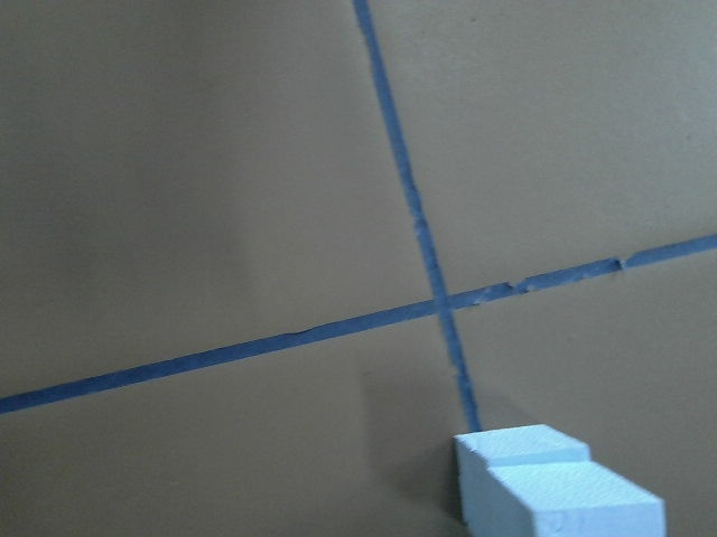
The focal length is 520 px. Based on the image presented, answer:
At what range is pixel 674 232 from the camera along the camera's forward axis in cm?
34.1

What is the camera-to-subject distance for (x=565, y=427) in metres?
0.327

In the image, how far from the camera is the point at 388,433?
318 mm

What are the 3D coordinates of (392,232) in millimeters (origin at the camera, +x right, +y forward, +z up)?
(21, 325, 25)

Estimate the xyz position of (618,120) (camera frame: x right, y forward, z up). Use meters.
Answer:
(0.171, 0.342, 0.100)

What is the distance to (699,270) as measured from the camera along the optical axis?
341 millimetres

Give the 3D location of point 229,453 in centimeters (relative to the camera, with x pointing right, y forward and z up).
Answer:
(-7.7, 31.0, -10.8)

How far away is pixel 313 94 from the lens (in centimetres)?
32.6

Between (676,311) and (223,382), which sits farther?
(676,311)

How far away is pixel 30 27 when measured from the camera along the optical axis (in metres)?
0.313

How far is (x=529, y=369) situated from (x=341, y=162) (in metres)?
0.176

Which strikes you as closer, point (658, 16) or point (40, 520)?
point (40, 520)

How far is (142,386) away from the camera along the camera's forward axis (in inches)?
12.11

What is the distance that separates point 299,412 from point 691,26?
1.196 ft

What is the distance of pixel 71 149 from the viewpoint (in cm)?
31.2

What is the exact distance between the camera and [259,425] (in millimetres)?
312

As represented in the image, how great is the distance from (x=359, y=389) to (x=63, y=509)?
18.4 cm

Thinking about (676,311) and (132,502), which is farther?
(676,311)

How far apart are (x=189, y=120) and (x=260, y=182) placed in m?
0.057

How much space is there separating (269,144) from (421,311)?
0.140m

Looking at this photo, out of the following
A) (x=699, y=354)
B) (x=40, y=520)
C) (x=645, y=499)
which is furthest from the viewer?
(x=699, y=354)

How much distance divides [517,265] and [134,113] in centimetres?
25.4

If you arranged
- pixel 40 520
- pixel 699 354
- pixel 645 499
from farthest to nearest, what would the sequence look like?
pixel 699 354
pixel 40 520
pixel 645 499
